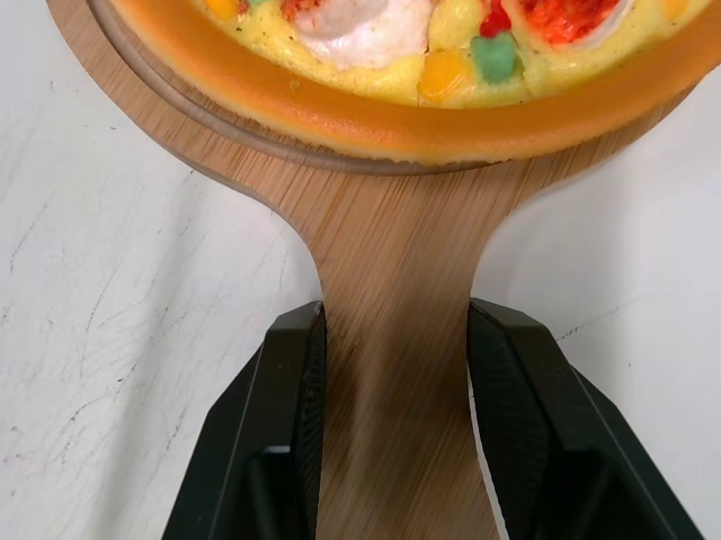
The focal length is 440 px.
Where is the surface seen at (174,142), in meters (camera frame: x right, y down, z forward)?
(-0.043, -0.030, 0.100)

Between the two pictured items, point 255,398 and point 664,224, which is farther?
point 664,224

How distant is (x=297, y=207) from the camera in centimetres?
9.7

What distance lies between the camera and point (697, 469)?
0.324 feet

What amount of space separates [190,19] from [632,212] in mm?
111

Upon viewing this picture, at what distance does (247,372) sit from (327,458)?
3.1 cm

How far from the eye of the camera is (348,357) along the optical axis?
0.093 metres

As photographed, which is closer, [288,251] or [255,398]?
[255,398]

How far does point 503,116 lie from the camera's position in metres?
0.087

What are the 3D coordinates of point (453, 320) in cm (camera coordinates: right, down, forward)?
(1.9, 1.0, 9.4)

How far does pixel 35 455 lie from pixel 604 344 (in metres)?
0.133

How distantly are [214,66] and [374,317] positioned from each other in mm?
61

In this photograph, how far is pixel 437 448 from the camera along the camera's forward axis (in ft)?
0.295

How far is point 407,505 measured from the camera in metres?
0.088

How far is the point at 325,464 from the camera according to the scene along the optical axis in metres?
0.090

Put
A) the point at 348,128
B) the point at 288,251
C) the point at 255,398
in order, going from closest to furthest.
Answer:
the point at 255,398 → the point at 348,128 → the point at 288,251

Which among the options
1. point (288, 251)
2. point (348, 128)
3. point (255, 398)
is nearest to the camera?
point (255, 398)

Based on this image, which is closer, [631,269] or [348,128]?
[348,128]

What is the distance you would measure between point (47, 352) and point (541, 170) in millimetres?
121

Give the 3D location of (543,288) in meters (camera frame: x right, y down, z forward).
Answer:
(0.043, 0.004, 0.105)

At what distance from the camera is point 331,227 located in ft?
0.317

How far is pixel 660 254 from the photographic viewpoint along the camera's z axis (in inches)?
4.23
